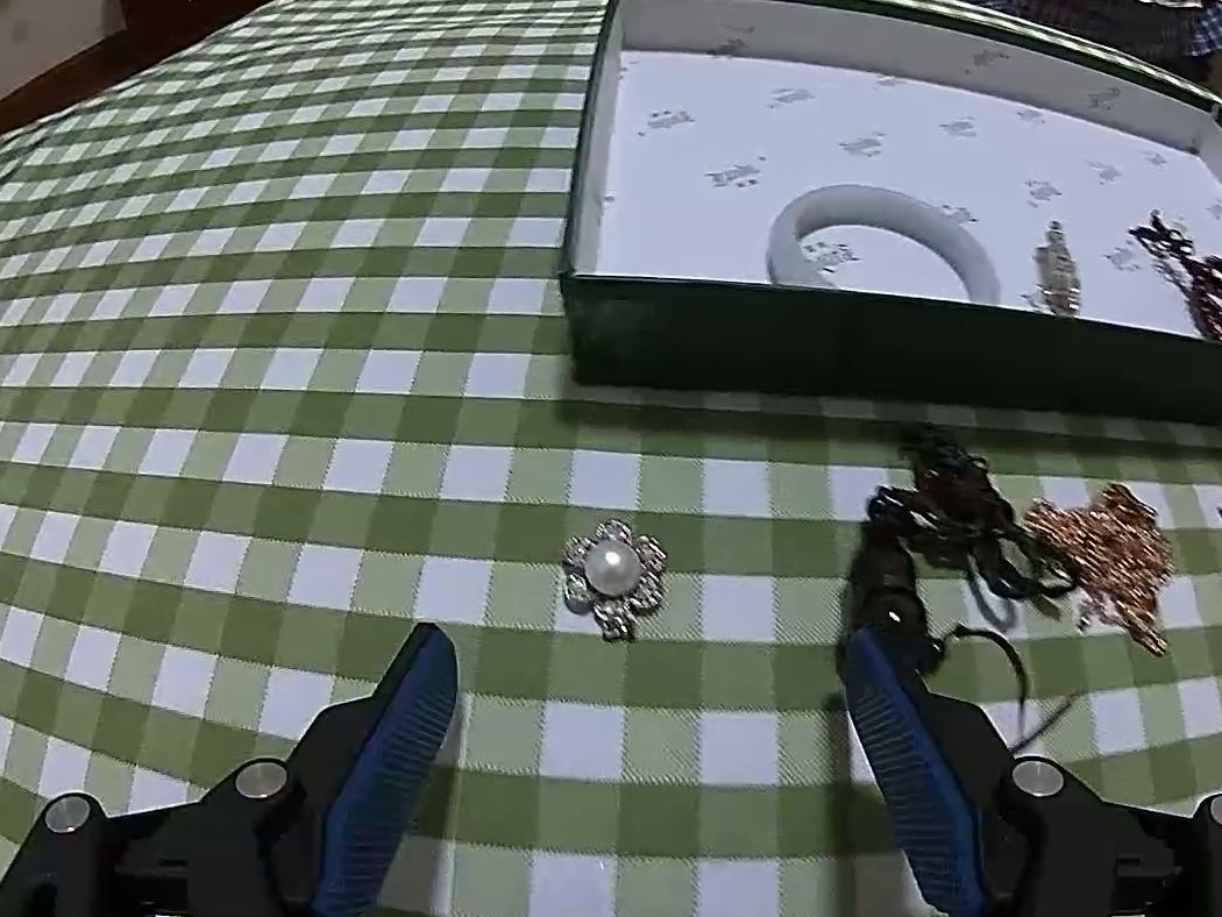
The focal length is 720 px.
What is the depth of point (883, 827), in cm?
11.5
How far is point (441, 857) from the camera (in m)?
0.109
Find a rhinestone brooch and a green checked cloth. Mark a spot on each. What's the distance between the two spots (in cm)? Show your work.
Rhinestone brooch: at (610, 569), depth ≈ 13.8 cm
Green checked cloth: at (197, 391), depth ≈ 16.6 cm
Gap in the image plane ≈ 12.1 cm
Depth gap = 16.6 - 13.8 = 2.8 cm
Distance = sqrt(gap in the image plane^2 + depth gap^2) = sqrt(12.1^2 + 2.8^2) = 12.4 cm
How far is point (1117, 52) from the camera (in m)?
0.435
